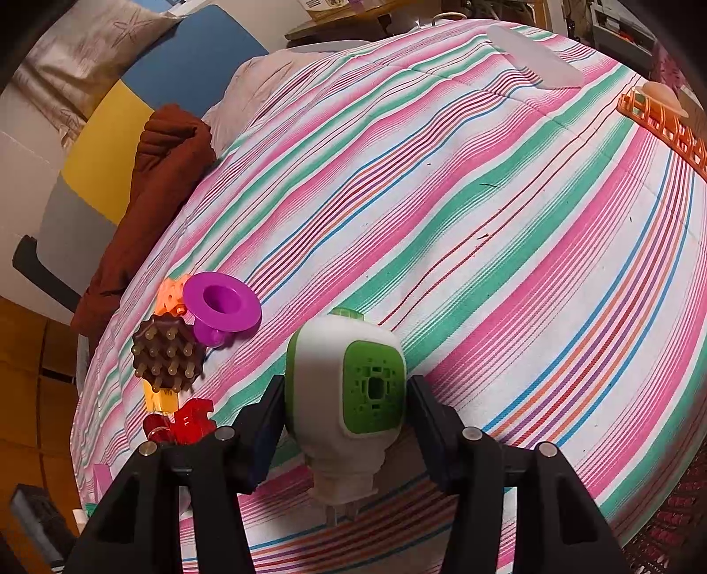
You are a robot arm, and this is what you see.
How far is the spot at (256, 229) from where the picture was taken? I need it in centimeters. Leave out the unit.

22.3

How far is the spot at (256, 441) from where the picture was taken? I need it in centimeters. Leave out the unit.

7.5

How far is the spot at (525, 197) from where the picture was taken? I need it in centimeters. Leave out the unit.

12.8

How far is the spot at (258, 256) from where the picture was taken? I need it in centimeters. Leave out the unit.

21.0

